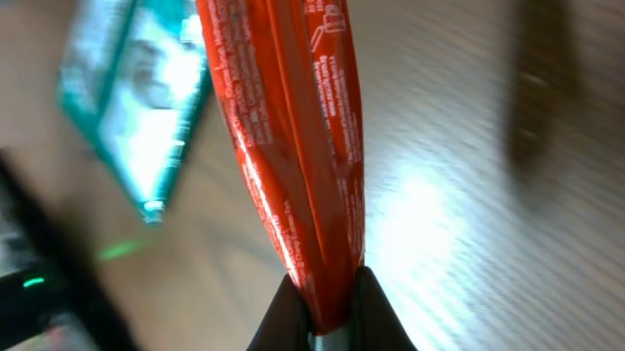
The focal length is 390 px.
Input: How far into the scene is the spot at (x=370, y=347), counting from the camera?
Output: approximately 0.062 m
Input: Say the depth of the spot at (x=231, y=275).
Output: approximately 0.243 m
Input: Any idea how far the spot at (x=498, y=172) is from the spot at (x=379, y=149)?
Output: approximately 0.047 m
Input: 0.36 m: is the spot at (x=379, y=149) farther than that from the camera? Answer yes or no.
Output: no
Input: In this picture, how far from the camera is the spot at (x=6, y=201)?
Output: approximately 0.426 m
Input: The spot at (x=419, y=46) to the spot at (x=231, y=275), how far?
Output: approximately 0.172 m
Input: Depth estimate for the spot at (x=155, y=255), please.
Output: approximately 0.295 m
